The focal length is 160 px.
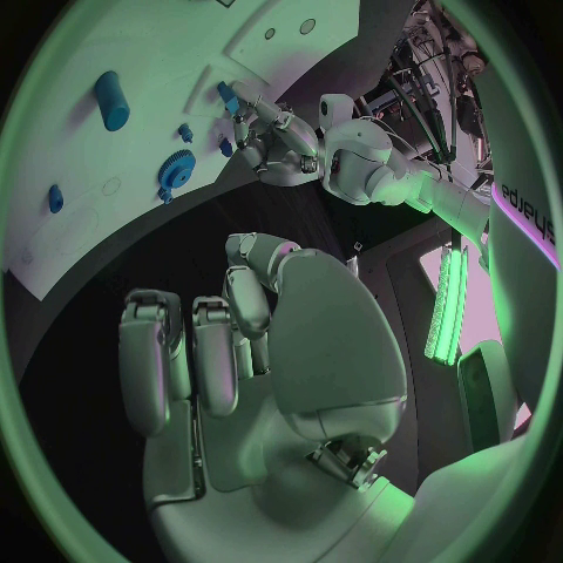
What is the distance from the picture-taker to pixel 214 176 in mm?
321

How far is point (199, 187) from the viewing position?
0.31 m

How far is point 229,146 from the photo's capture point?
23.1cm

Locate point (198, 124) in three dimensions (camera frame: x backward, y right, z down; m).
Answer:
(-0.151, -0.102, -0.163)

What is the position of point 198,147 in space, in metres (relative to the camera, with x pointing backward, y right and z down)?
(-0.192, -0.121, -0.166)

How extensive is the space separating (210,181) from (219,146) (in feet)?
0.38

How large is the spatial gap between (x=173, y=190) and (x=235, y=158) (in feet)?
0.55

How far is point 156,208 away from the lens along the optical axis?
243 millimetres

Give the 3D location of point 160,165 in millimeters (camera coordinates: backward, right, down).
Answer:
(-156, -158, -125)

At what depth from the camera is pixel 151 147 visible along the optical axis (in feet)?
0.39

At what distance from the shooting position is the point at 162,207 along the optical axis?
260mm

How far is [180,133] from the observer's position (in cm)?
13.6

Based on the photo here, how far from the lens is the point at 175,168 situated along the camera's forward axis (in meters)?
0.17

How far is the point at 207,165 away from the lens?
0.26 metres
